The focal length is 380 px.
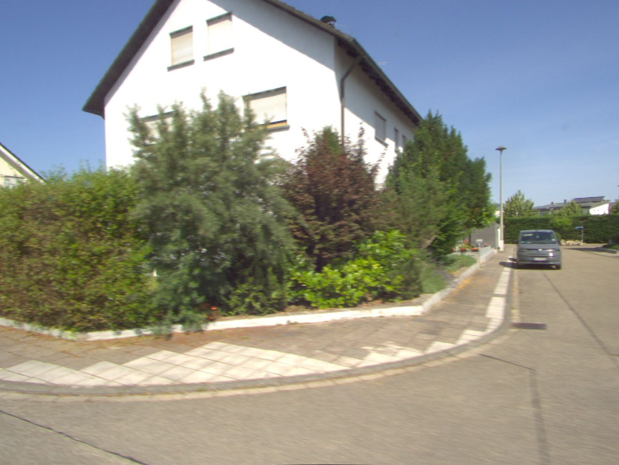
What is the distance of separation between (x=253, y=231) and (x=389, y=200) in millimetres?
4477

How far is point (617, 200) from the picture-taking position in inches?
2447

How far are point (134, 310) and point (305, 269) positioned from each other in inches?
122

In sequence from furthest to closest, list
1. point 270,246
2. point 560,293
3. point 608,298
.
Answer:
point 560,293, point 608,298, point 270,246

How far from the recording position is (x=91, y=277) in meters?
5.42

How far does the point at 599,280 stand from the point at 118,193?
15523mm

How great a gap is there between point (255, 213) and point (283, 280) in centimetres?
188

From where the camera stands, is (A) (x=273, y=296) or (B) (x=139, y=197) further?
(A) (x=273, y=296)

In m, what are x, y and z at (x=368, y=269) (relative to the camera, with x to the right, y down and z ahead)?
(1.18, 0.71, 7.52)

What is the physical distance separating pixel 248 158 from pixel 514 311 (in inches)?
249

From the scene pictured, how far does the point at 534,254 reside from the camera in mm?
17508

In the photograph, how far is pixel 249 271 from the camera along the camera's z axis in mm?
6443

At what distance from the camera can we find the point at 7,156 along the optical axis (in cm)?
2611

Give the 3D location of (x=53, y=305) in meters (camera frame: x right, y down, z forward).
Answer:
(-3.76, 1.03, 5.70)

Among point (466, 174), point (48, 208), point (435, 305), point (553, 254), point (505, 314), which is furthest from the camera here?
point (553, 254)

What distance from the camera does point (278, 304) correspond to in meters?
6.73

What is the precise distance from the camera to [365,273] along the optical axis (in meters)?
7.07

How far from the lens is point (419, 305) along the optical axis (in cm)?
720

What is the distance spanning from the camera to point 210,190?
6.26 meters

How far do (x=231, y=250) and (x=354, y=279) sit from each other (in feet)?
8.07

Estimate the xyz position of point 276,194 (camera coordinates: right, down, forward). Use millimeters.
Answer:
(-483, -540, 5694)

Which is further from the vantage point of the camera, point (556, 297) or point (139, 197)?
point (556, 297)
